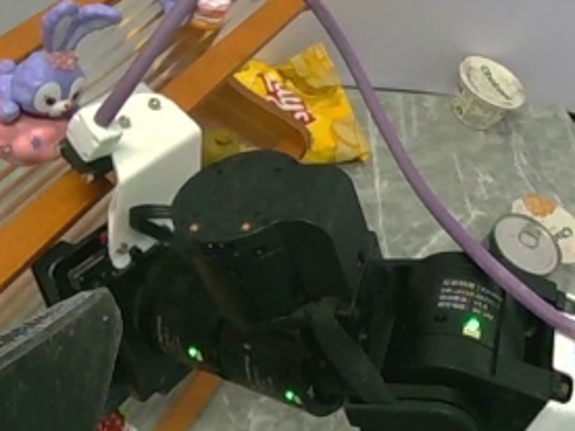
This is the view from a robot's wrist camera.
- Estimate the camera's range to the spot at x=561, y=132. Answer in cm.
= 110.7
- Would you say the spot at x=319, y=111 is behind the spot at x=157, y=275, depth-wise, from the camera's view? (yes/no)
= yes
- Which has more distance from the camera: the spot at x=113, y=80 or the spot at x=559, y=180?
= spot at x=559, y=180
- Estimate the camera's range to the spot at x=217, y=257. Answer in cm.
= 31.2
- From the camera's point of view, is the spot at x=555, y=138 more than 300cm away? (yes/no)
= no
- Please estimate how far the spot at x=113, y=80 lies from the spot at x=319, y=111. Answer in cm.
= 47.2
